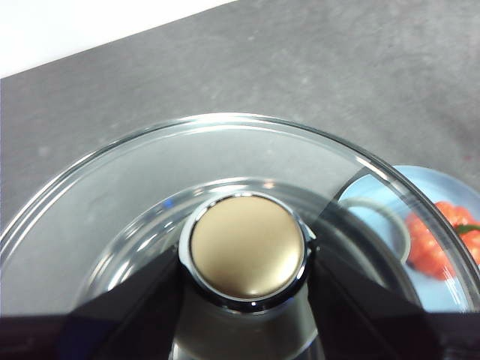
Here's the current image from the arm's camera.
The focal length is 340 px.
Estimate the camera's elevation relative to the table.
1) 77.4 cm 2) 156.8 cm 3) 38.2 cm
3
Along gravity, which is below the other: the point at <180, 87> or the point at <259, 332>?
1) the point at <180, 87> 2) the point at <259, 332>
1
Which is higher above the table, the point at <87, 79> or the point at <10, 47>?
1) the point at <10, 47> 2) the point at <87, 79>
1
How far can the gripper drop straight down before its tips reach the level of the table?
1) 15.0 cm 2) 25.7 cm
2
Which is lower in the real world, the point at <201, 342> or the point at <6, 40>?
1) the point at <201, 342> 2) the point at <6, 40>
2
